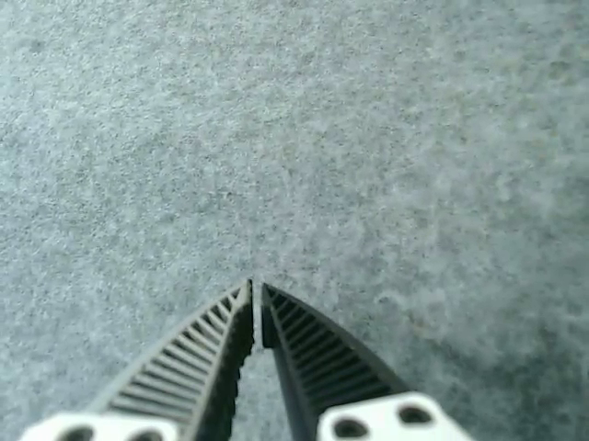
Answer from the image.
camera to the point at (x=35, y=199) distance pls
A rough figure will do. 22 centimeters.
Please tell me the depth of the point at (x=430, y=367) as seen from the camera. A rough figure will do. 15 centimeters.
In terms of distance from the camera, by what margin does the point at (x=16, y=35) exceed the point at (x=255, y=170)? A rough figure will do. 8 centimeters.
